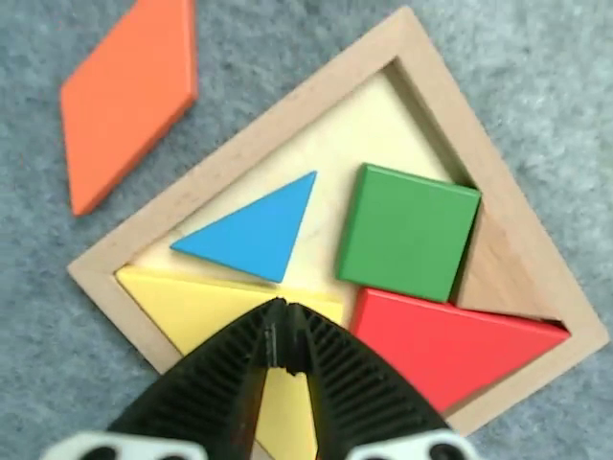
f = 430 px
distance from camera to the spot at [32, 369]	13.8 cm
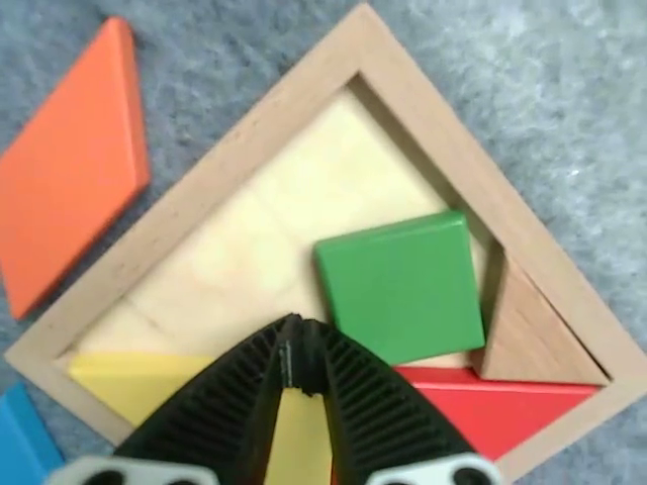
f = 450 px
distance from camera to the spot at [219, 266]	11.2 cm
